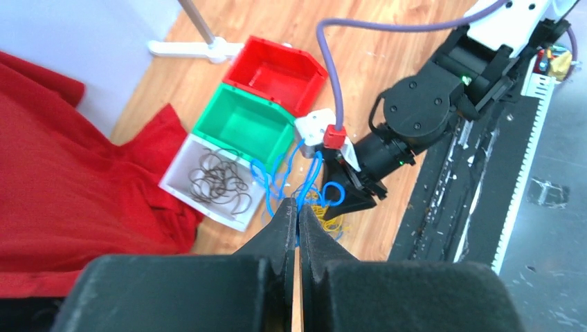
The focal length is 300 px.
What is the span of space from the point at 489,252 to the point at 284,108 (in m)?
0.437

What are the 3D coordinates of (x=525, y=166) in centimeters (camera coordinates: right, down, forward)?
(39.4, -0.5, 51.4)

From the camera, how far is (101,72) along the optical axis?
0.665 meters

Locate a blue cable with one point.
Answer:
(273, 176)

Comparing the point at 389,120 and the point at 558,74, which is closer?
the point at 389,120

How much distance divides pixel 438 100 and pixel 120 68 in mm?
725

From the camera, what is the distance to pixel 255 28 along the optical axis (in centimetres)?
72.6

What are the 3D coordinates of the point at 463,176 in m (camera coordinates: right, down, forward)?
(0.296, 0.014, 0.534)

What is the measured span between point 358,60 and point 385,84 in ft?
0.270

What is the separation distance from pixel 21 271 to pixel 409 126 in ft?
1.228

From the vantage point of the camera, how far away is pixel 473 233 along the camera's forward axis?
1.652 feet

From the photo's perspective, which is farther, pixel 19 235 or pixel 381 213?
pixel 381 213

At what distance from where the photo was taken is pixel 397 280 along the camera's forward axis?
33 mm

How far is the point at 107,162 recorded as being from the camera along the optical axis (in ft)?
2.062

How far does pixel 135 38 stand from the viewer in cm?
71.1

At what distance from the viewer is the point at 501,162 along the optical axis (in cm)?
52.4

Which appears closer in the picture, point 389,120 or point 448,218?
point 389,120

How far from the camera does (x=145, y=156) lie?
654 millimetres
